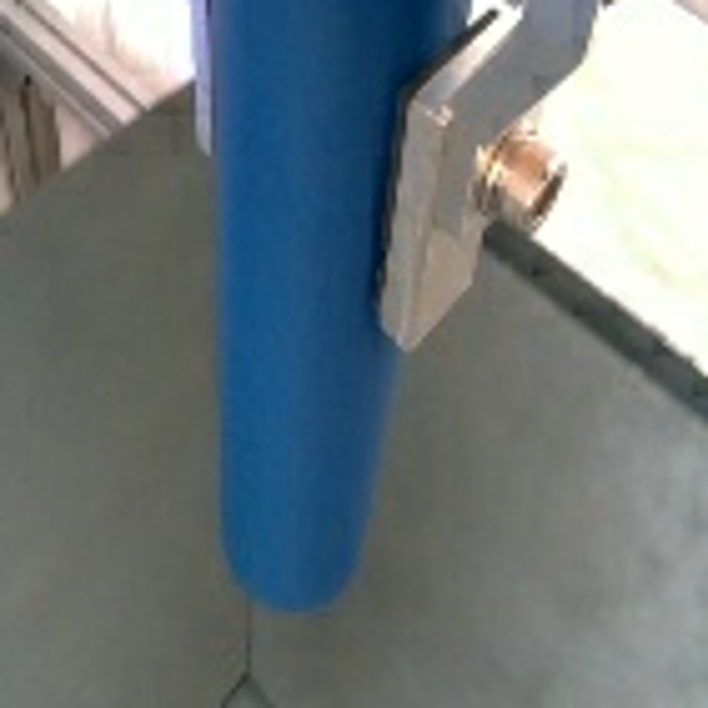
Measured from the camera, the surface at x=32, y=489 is 0.32 meters away.
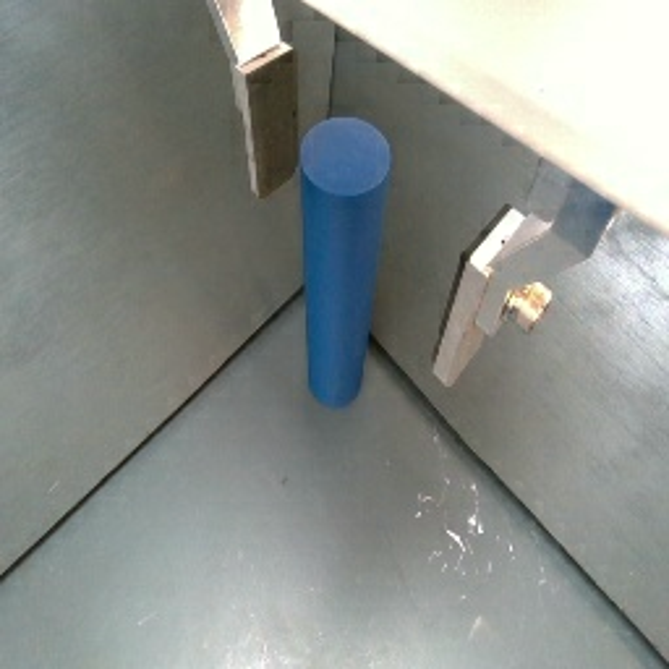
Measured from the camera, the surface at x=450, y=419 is 0.28 meters away.
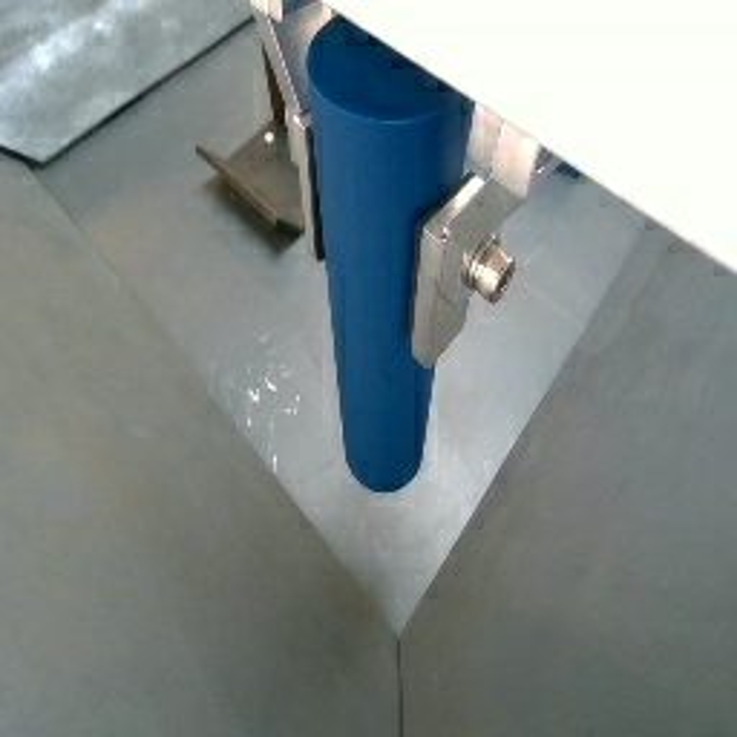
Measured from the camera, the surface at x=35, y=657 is 0.18 meters away.
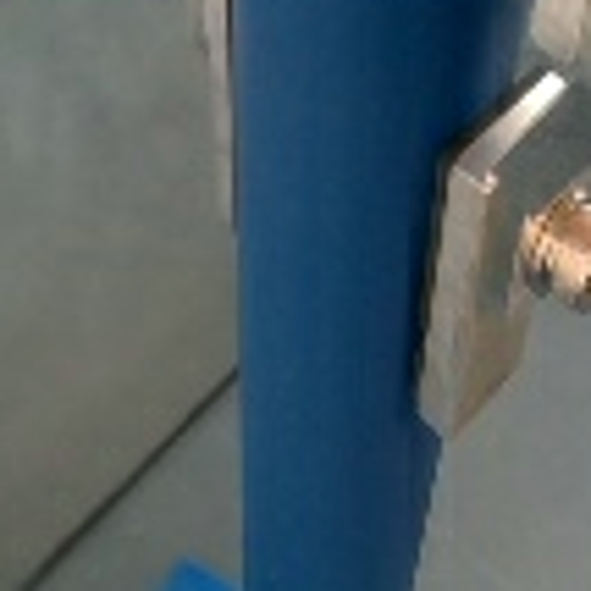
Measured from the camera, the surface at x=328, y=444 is 0.16 meters away.
